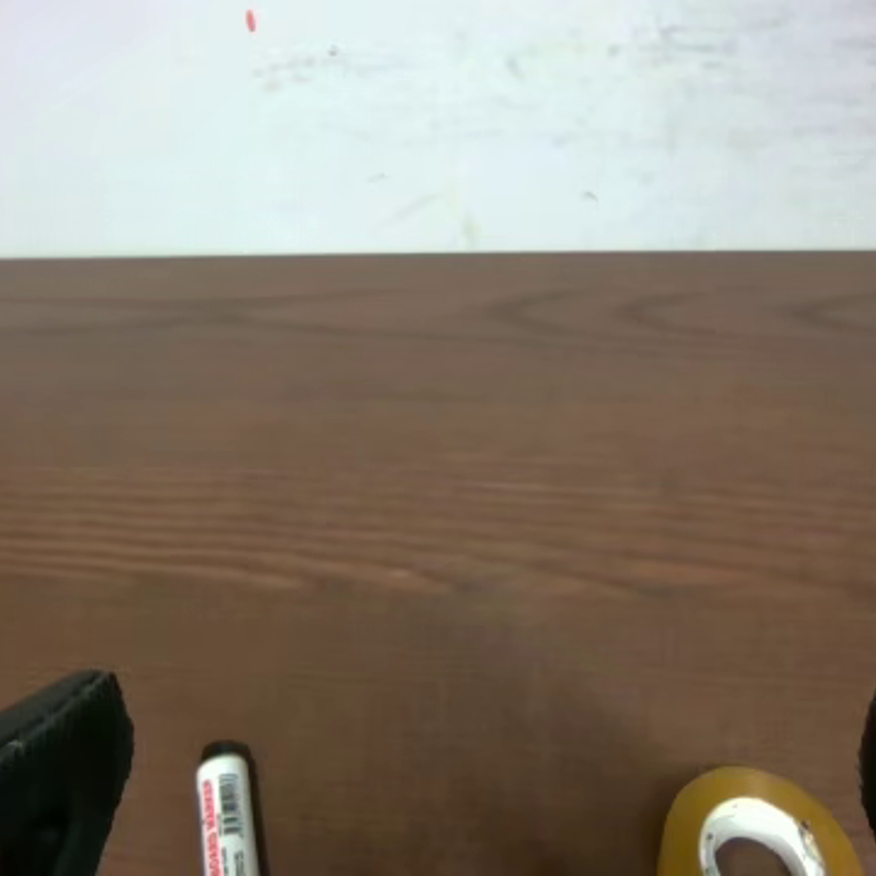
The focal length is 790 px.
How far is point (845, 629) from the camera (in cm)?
30.5
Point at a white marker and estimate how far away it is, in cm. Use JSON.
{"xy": [225, 777], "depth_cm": 25.0}
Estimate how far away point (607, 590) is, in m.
0.327
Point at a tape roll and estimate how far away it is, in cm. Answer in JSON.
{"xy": [738, 804], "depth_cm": 23.2}
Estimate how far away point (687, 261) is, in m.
0.584
